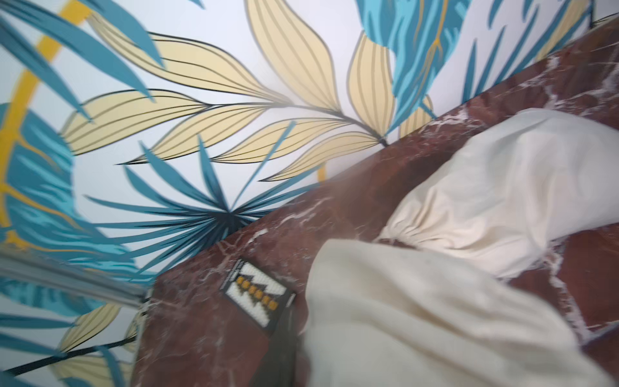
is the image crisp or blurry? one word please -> blurry
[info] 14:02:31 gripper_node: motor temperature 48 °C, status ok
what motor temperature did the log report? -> 48 °c
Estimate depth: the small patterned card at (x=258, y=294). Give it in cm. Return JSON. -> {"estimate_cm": 36.1}
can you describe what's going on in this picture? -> a reddish-brown marble-look surface with white veins sits against a wall covered in big teal and yellow leaf designs. two cream-colored cloth-like things lie on the surface, and near them is a small dark-edged item with a black, white and orange pattern.
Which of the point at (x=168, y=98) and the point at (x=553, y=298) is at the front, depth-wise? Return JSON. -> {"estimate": "point at (x=553, y=298)"}
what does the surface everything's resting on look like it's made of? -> marble, or something marble-look
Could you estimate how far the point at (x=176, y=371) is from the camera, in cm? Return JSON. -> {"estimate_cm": 36.5}
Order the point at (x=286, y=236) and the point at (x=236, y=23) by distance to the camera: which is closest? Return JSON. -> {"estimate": "point at (x=236, y=23)"}
